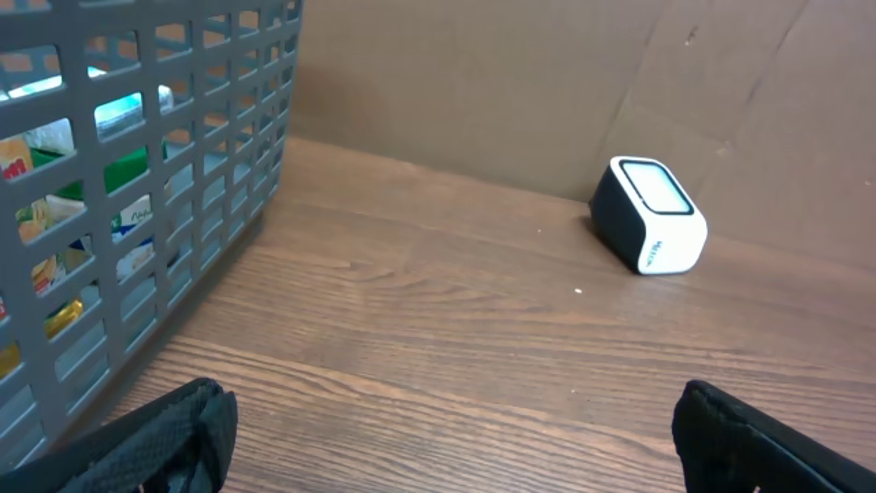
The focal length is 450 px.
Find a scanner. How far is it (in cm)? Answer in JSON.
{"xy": [650, 217], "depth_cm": 45.9}
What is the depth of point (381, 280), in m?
0.385
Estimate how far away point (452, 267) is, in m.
0.423
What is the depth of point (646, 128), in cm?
56.3
